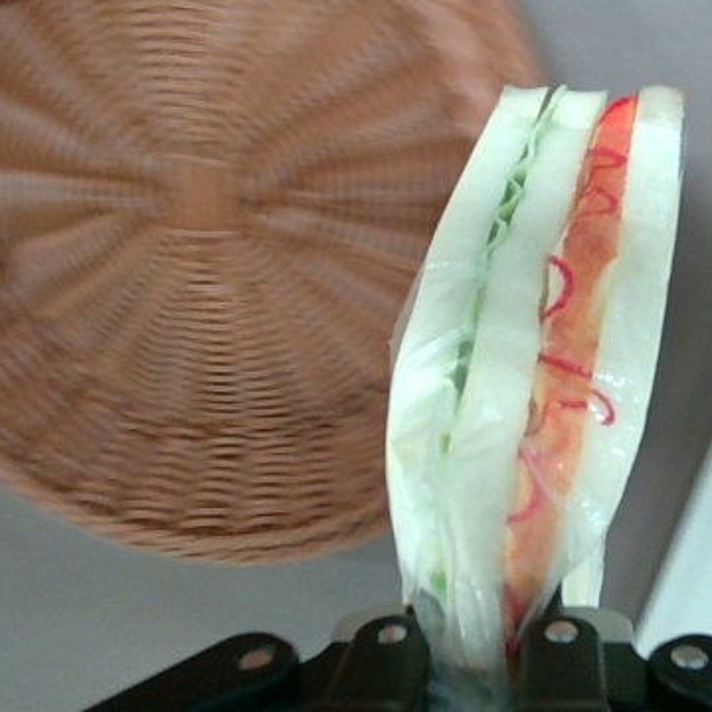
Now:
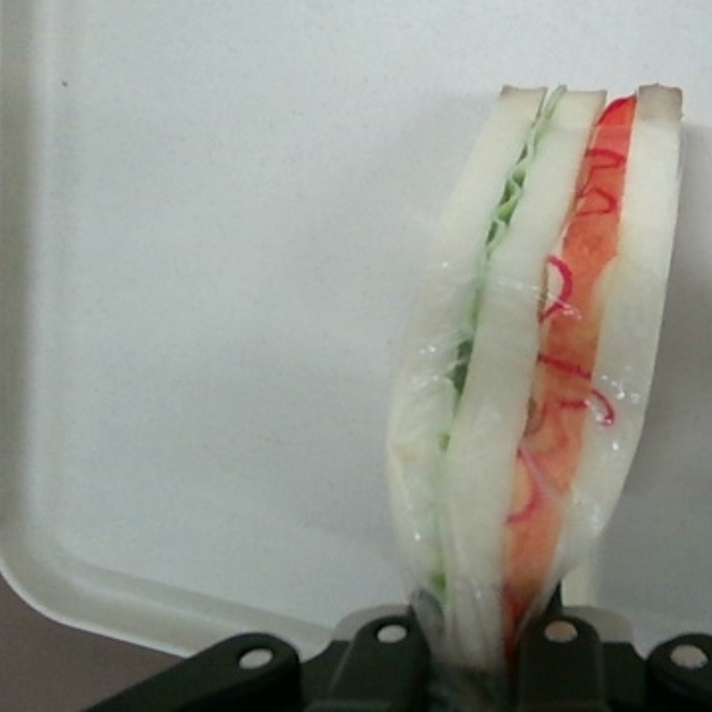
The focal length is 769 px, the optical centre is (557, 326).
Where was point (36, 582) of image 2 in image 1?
hidden
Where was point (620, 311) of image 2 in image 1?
moved
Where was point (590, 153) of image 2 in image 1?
moved
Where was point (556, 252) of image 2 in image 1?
moved
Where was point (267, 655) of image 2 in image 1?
on the gripper
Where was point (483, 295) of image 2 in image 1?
moved
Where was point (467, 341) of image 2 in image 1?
moved
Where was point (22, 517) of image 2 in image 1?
hidden
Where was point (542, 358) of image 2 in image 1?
moved
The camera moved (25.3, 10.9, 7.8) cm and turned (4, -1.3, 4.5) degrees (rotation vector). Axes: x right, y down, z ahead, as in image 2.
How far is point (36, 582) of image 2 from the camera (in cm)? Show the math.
Same point in image 1: hidden, so can't triangulate
Estimated depth ~ 27.5 cm
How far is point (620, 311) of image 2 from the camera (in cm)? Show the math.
Same point in image 1: it moved, so can't triangulate
Estimated depth ~ 15.1 cm
